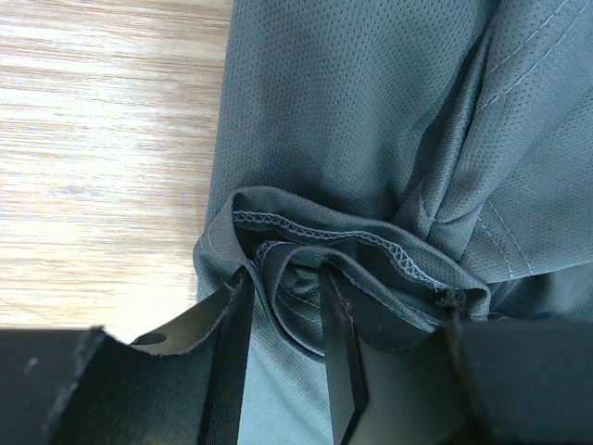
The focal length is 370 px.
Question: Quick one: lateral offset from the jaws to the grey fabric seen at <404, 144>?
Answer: right 3.9 cm

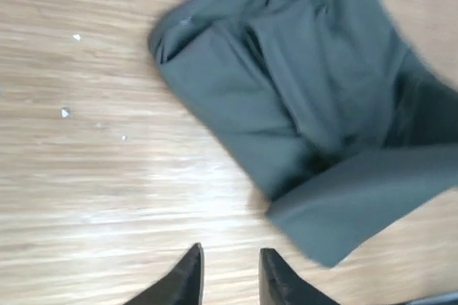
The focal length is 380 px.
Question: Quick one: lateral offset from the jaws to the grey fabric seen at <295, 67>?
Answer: right 5.1 cm

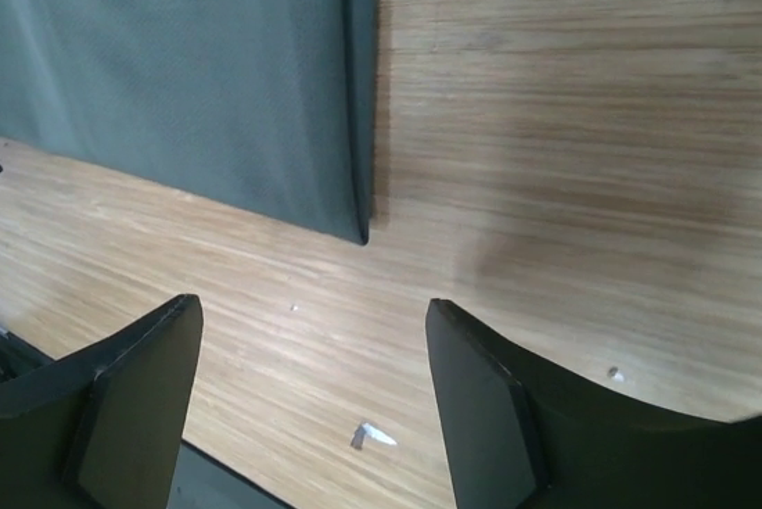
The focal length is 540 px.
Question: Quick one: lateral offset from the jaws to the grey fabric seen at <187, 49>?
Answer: left 3.8 cm

